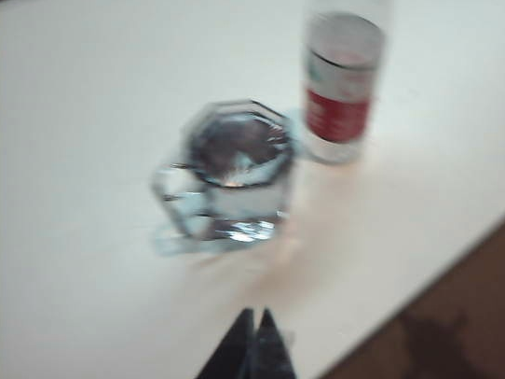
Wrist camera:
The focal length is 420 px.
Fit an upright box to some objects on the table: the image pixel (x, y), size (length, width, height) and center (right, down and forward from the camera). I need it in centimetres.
1. clear glass mug: [228, 178], [12.5, 8.0, 9.9], [-3.2, -1.0, 35.1] cm

